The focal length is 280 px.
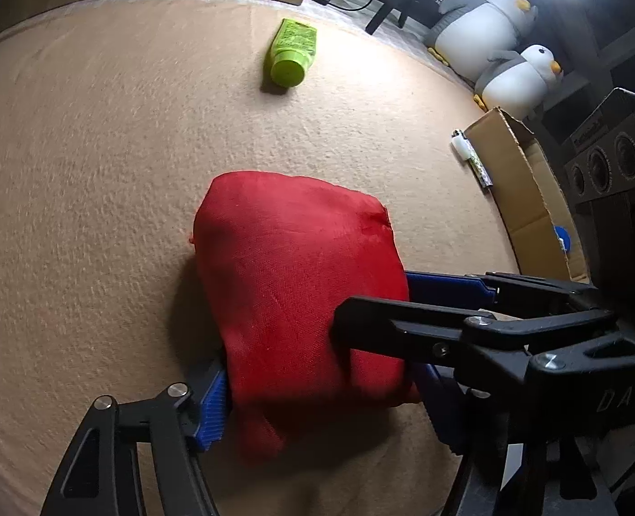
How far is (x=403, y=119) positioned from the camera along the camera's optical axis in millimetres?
256

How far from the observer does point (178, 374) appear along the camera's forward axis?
0.111 meters

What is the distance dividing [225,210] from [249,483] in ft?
0.430

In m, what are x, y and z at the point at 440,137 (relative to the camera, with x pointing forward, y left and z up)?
(0.281, -0.142, 0.140)

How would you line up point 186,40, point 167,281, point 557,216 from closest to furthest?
point 167,281
point 186,40
point 557,216

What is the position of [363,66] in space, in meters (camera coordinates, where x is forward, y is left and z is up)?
(0.266, -0.051, 0.223)

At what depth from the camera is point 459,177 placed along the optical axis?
269mm

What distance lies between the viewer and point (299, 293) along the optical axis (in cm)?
9.8

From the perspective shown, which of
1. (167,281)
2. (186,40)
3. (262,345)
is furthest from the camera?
(186,40)

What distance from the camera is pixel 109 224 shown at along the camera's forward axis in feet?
0.377

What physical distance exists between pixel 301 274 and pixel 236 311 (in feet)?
0.088

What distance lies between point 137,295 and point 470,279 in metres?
0.170

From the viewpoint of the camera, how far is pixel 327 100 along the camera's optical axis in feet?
0.702

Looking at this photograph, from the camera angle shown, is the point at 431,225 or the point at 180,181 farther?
the point at 431,225

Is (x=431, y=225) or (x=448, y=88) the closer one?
(x=431, y=225)

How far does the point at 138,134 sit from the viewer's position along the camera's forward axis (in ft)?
0.441

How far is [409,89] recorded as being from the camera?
0.294 m

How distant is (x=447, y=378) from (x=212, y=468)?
115 mm

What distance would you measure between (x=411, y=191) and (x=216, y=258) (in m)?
0.177

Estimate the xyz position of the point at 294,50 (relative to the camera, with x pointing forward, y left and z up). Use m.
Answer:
(0.182, 0.021, 0.170)

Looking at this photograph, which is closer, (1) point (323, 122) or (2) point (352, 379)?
(2) point (352, 379)

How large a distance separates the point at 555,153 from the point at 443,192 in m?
1.166

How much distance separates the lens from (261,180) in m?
0.111
